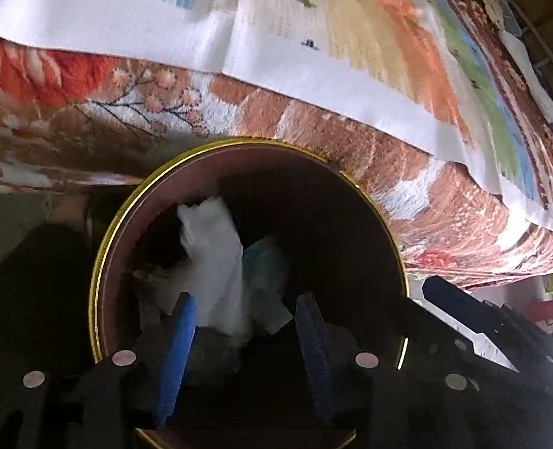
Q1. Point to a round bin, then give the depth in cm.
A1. column 371, row 217, 25.8 centimetres

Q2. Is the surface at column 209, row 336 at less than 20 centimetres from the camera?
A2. No

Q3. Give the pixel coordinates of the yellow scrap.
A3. No yellow scrap visible

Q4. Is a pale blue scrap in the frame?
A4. Yes

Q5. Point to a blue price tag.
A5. Not in view

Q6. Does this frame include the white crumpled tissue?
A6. Yes

